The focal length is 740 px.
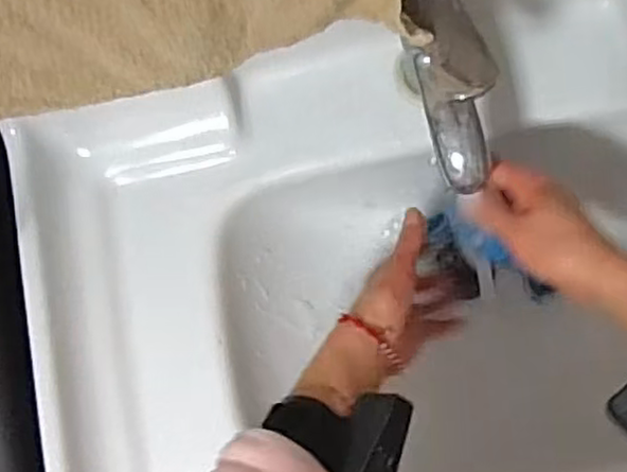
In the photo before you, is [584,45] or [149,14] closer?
[149,14]

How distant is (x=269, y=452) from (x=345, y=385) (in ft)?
0.26

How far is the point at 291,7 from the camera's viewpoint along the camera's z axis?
1.335 feet

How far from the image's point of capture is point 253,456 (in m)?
0.41

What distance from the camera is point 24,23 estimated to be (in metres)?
0.38

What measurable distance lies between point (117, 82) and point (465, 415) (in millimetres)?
409

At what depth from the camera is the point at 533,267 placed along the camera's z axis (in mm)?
471

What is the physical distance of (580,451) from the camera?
2.072 feet

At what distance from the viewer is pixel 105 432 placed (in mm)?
617

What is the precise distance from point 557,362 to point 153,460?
1.197 feet

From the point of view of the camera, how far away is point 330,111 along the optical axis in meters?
0.65

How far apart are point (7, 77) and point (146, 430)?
32.5cm

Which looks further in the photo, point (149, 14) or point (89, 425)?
point (89, 425)

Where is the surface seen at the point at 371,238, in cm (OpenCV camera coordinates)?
(5.8, 0.3, 72.3)

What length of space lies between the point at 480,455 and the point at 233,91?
1.253 ft

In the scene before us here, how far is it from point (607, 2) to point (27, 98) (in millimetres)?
445

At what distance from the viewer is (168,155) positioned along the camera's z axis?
2.125 ft

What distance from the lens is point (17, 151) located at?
24.80 inches

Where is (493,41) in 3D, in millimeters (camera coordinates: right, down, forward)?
(154, -164, 622)

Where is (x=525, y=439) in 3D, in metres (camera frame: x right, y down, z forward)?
(0.190, 0.181, 0.644)
